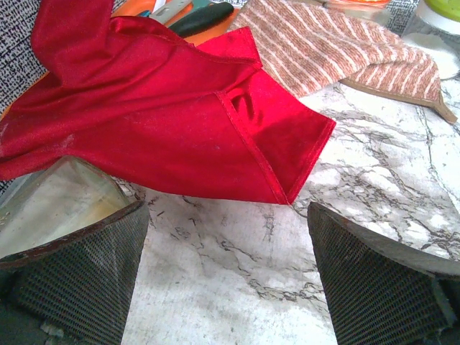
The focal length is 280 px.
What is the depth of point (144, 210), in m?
0.144
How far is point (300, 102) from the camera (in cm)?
30.8
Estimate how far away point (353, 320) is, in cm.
9.4
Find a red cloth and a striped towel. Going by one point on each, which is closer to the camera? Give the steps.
Red cloth: pixel (175, 116), depth ~ 22.5 cm
Striped towel: pixel (313, 47), depth ~ 30.4 cm
Compare the depths: 22.5 < 30.4
Closer: red cloth
